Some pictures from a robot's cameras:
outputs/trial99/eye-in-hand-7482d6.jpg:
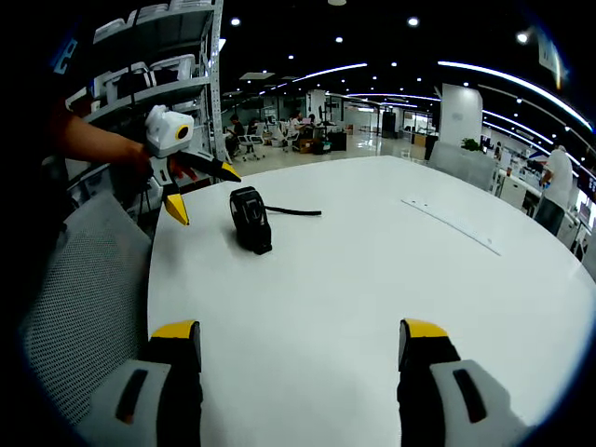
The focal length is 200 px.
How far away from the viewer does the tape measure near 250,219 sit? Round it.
The depth is 11 inches.
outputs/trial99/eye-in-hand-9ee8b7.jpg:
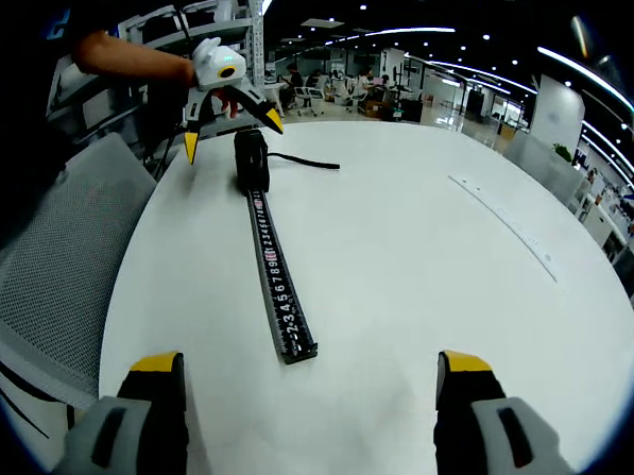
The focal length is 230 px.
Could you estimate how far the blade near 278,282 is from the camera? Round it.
It's about 7 inches away.
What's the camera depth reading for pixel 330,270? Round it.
I'd say 8 inches.
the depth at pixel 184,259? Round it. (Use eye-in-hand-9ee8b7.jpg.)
Depth: 9 inches.
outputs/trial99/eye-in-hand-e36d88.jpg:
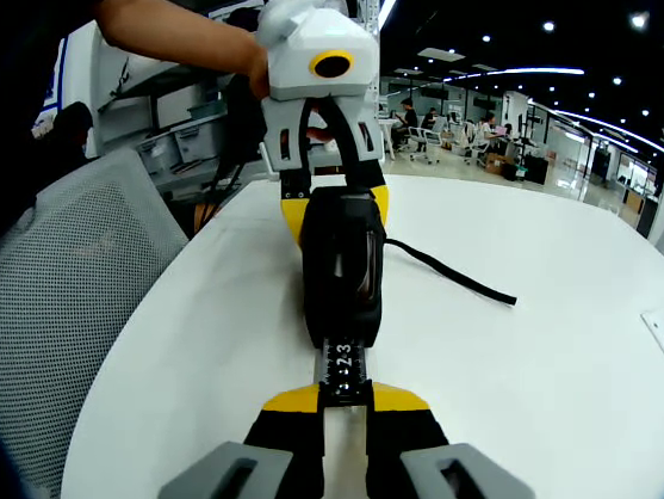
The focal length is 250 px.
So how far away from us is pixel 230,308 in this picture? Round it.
It's 7 inches away.
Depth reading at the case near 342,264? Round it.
Its depth is about 5 inches.
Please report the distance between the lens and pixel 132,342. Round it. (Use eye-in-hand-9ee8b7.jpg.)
Around 5 inches.
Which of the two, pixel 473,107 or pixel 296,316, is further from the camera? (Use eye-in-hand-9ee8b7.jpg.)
Pixel 473,107 is the farther one.
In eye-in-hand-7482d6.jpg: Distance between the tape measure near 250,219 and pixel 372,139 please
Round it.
About 233 inches, straight-line.
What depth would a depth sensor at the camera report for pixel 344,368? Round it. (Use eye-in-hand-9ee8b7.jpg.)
The depth is 6 inches.
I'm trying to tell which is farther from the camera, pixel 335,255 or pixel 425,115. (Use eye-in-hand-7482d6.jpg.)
It's pixel 425,115.
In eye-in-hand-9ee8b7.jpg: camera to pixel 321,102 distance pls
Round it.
174 inches.
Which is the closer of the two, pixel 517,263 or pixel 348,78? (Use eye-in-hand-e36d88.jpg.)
Should be pixel 348,78.
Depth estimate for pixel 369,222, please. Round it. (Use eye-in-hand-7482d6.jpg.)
Roughly 15 inches.
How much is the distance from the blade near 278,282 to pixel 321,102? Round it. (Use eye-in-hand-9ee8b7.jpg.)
206 inches
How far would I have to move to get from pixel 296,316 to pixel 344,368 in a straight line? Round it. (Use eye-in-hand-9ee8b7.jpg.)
It comes to 2 inches.
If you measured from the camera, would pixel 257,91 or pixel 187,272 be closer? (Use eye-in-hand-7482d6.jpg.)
Going with pixel 187,272.
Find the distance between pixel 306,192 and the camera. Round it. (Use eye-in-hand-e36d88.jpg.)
The depth is 7 inches.
